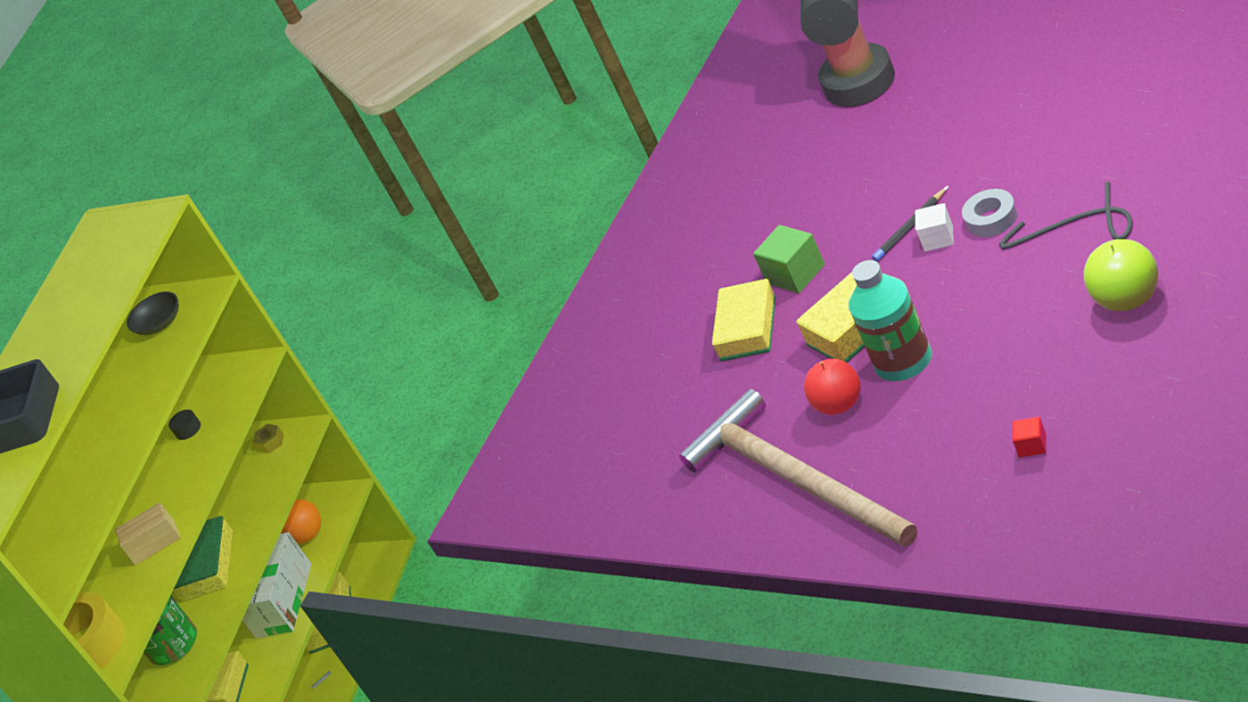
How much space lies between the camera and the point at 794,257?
8.309 feet

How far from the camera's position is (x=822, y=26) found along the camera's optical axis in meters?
2.698

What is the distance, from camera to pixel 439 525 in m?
2.505

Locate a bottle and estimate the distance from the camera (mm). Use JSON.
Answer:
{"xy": [888, 323], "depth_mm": 2334}

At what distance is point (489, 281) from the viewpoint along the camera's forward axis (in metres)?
3.838

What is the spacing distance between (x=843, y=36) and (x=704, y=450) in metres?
0.611

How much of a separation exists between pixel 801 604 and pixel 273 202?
1715mm

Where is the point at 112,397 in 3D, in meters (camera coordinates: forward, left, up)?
(3.010, 0.698, -0.064)

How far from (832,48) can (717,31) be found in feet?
4.857

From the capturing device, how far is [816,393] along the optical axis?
7.739 feet

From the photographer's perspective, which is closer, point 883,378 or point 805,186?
point 883,378

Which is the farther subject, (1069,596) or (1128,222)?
(1128,222)

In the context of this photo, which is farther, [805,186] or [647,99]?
[647,99]

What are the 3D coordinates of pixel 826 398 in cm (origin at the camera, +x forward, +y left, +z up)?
(235.4, -21.7, -5.1)

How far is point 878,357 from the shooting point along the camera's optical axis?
2374 millimetres

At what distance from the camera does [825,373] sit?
7.739 feet

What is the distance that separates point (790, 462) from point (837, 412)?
8.6cm

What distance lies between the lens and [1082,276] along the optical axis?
2.398m
